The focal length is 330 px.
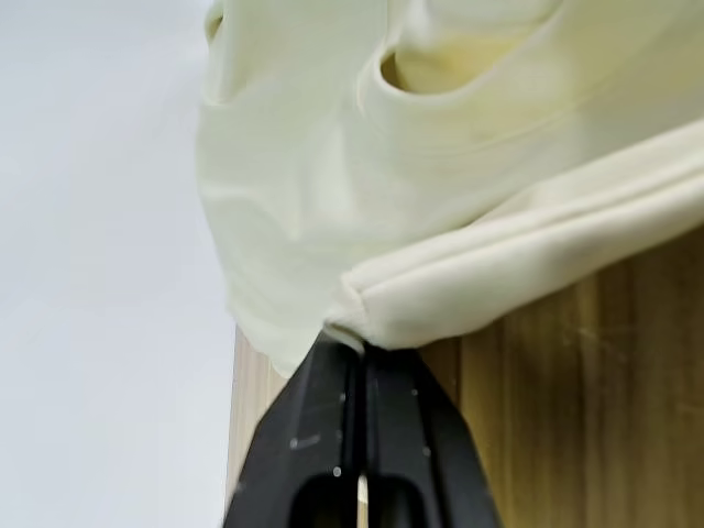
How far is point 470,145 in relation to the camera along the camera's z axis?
3.22 inches

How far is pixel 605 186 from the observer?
0.07m

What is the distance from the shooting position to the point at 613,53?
2.92 inches

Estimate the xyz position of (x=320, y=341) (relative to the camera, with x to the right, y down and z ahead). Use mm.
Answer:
(-8, 12, 71)

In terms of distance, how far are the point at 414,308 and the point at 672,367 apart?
0.194 feet

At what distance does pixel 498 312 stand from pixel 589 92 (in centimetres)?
5.8

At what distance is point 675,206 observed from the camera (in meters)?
0.06

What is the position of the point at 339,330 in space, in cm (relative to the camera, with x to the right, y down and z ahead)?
(-0.4, 0.9, 7.0)

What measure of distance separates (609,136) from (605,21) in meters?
0.03

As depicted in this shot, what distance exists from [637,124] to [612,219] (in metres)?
0.03

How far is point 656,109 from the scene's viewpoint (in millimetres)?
72

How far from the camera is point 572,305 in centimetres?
8.0

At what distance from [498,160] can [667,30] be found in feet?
0.14

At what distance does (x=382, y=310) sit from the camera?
67mm

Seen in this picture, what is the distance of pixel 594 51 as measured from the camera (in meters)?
0.07

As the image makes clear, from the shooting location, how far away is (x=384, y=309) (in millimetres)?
67

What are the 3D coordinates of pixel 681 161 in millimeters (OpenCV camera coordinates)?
(63, -25, 64)

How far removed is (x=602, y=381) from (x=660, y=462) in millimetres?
20
